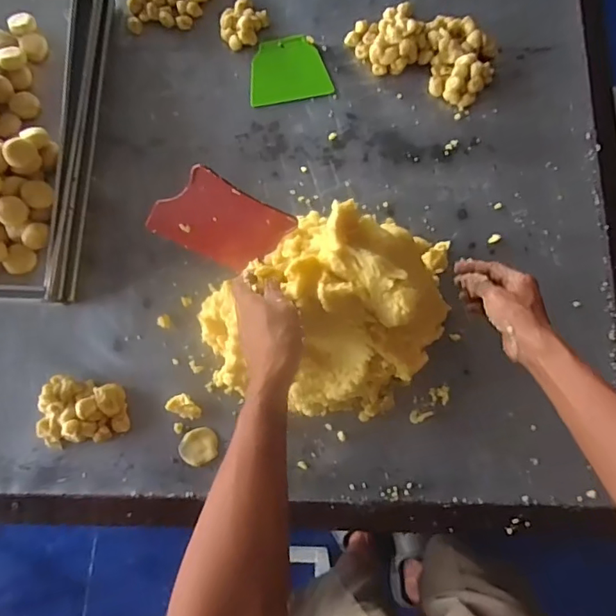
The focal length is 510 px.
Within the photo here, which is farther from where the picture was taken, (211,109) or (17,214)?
(211,109)

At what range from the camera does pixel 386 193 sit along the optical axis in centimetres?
75.6

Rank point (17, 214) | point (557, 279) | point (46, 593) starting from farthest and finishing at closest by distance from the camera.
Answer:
point (46, 593)
point (557, 279)
point (17, 214)

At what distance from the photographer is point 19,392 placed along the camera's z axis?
70.7 cm

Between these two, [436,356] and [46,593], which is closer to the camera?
[436,356]

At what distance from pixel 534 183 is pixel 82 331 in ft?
2.268

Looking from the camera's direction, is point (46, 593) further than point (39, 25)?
Yes

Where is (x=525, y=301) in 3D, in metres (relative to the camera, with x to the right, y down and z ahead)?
(0.224, -0.007, 0.533)

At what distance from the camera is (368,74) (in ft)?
2.578

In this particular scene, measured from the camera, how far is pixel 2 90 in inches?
27.38

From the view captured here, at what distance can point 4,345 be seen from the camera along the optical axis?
28.05 inches

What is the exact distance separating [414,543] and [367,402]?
71.2 cm

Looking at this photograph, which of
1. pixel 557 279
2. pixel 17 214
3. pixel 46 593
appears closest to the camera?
pixel 17 214

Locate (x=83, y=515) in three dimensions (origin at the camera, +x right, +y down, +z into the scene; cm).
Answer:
(-29.2, 26.9, 66.3)

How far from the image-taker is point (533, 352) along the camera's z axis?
50.7 centimetres

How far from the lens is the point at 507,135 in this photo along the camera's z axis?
767 millimetres

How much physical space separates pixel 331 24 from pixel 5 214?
1.835ft

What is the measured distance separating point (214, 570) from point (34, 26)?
0.781 m

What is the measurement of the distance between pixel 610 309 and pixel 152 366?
2.098 ft

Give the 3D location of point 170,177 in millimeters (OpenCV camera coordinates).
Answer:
(-202, -192, 741)

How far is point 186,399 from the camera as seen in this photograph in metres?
0.681

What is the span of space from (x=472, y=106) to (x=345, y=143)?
205mm

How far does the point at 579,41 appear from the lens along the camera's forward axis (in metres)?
0.784
